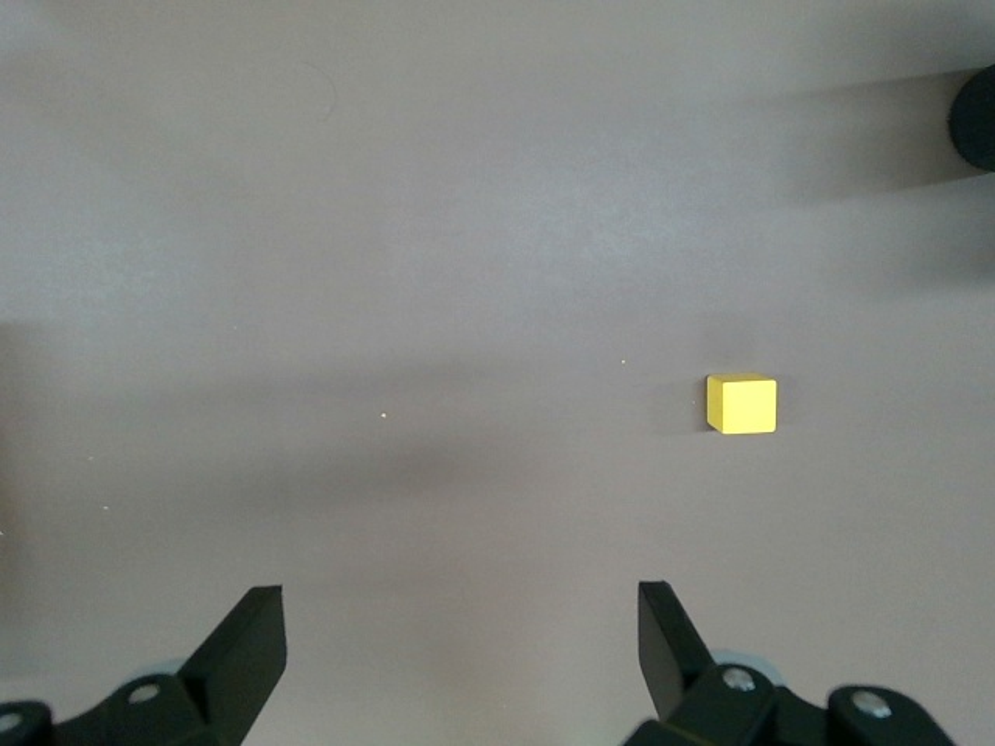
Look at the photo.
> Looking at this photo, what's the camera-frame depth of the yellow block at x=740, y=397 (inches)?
~21.8 inches
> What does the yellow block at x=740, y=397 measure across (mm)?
~61 millimeters
